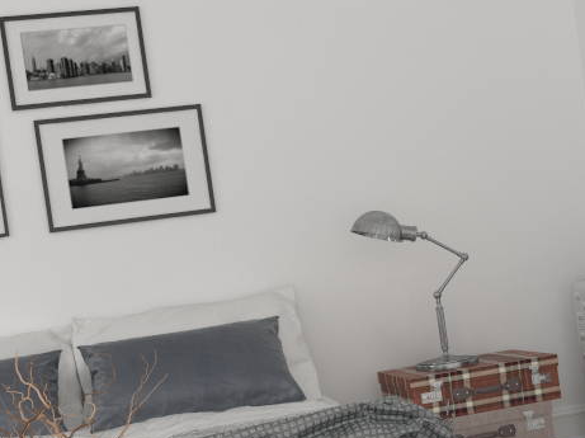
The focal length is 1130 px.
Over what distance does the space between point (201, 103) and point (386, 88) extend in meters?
0.87

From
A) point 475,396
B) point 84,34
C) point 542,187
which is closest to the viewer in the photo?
point 475,396

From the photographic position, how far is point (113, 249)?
16.4 feet

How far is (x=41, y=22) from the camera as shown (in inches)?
197

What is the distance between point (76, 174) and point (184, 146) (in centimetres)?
48

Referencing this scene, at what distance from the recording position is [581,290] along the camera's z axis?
5.01 m

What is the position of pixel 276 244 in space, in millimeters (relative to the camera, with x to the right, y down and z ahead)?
(-73, 116, 5123)

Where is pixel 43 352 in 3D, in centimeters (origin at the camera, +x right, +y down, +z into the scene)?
(-101, 55, 467)

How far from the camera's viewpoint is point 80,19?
5.03m

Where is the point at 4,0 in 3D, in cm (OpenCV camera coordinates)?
(-123, -93, 499)

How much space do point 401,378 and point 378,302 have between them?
2.22 ft

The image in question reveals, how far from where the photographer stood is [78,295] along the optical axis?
16.2 ft

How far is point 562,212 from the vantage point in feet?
17.7

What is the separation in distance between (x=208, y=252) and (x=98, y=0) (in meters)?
1.20

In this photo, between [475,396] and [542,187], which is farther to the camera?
[542,187]

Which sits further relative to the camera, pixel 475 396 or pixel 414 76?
pixel 414 76

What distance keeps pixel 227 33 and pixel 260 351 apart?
1.53 metres

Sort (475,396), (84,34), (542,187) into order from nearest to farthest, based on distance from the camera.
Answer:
(475,396) < (84,34) < (542,187)

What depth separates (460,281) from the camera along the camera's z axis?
17.3 feet

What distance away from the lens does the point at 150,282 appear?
5.01 m

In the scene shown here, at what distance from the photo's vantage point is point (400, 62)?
5.29 meters

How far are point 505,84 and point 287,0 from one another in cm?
111
